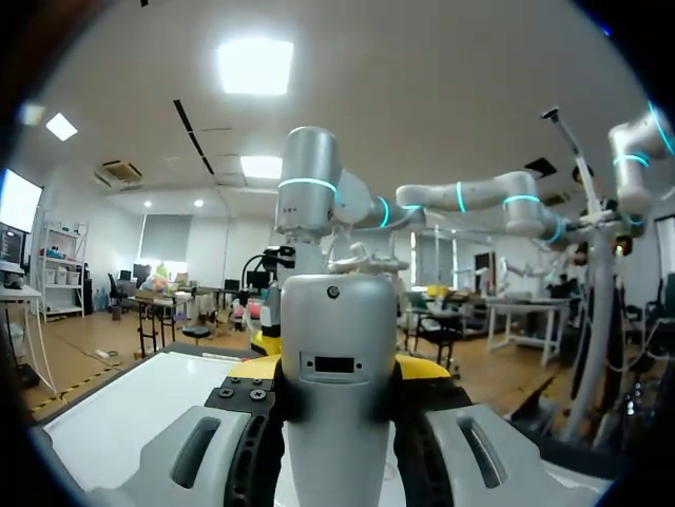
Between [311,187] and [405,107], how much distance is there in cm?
212.7

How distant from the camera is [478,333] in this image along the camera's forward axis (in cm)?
372.3

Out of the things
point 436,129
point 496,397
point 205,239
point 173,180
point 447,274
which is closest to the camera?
point 496,397

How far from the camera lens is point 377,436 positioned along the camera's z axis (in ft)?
0.240

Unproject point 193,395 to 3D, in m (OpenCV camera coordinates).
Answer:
(-0.259, 0.233, 0.272)

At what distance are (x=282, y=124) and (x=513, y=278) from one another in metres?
5.271

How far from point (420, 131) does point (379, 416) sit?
2.691m

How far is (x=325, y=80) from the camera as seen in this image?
4.875 feet

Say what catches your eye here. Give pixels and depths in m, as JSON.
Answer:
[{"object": "probe", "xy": [334, 423], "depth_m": 0.070}]

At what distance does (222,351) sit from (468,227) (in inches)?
211.54

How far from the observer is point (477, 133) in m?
1.921

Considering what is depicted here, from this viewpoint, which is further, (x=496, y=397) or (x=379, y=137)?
(x=379, y=137)

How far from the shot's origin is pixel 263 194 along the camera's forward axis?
378.5 cm

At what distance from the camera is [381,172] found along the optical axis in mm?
3158

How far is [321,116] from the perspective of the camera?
1992 millimetres

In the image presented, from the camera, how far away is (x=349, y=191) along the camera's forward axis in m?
0.414

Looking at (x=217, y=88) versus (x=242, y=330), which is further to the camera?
(x=242, y=330)

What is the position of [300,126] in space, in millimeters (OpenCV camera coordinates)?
(-477, -1509, 2141)
